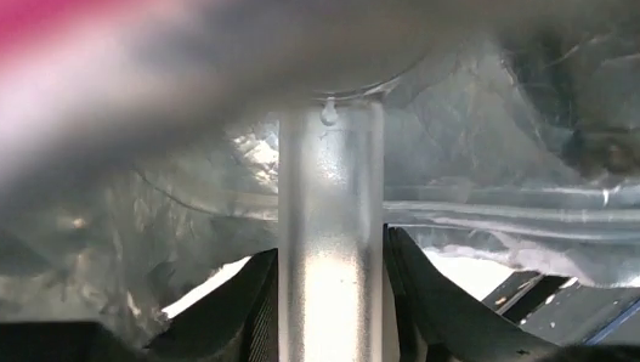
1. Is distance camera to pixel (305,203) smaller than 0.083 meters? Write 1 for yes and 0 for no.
0
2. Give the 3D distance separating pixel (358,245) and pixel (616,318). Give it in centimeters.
Approximately 32.0 centimeters
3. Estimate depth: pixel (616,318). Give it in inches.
Approximately 14.2 inches
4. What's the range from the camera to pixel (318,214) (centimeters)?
Approximately 12.2 centimeters
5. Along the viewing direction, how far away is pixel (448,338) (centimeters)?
Approximately 7.7 centimeters
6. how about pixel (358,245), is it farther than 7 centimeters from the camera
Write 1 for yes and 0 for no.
1
